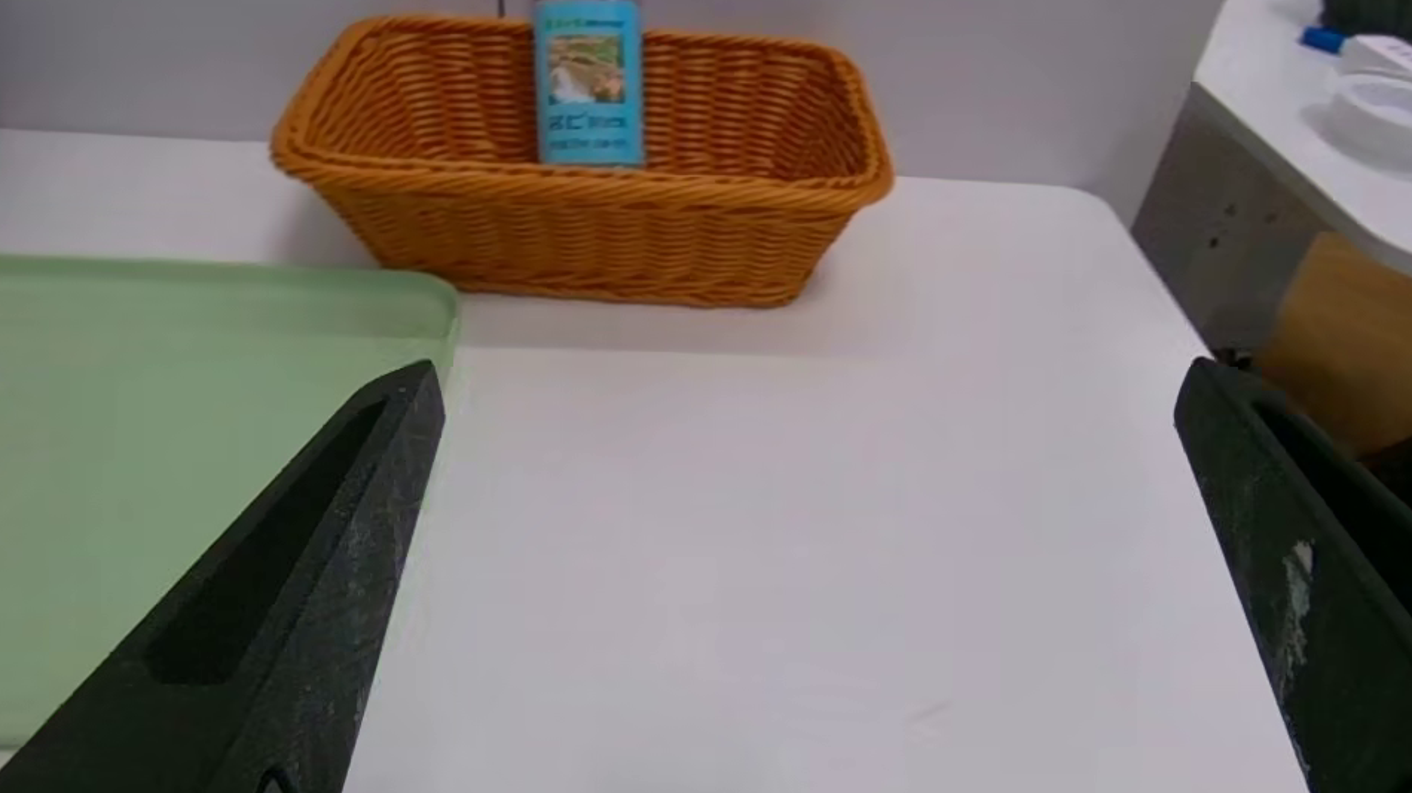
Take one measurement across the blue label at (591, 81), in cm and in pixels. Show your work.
True size ~ 5.4 cm
Edge pixels: (537, 83), (641, 80)
Size in pixels = sqrt((641 - 537)**2 + (83 - 80)**2) = 104 px
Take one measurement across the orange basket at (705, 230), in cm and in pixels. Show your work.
True size ~ 28.7 cm
Edge pixels: (272, 141), (891, 183)
Size in pixels = sqrt((891 - 272)**2 + (183 - 141)**2) = 620 px
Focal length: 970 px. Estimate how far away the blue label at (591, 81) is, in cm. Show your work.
Distance from the camera = focal length * true size / size in pixels = 970 * 5.4 / 104 = 50.4 cm
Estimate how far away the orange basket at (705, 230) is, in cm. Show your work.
Distance from the camera = focal length * true size / size in pixels = 970 * 28.7 / 620 = 44.9 cm
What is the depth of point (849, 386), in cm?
48.0
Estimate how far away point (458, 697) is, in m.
0.34
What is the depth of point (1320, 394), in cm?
168.3
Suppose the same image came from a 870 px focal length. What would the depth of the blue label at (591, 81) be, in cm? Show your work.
Distance from the camera = focal length * true size / size in pixels = 870 * 5.4 / 104 = 45.2 cm
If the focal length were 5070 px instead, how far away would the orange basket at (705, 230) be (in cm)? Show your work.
Distance from the camera = focal length * true size / size in pixels = 5070 * 28.7 / 620 = 234.7 cm
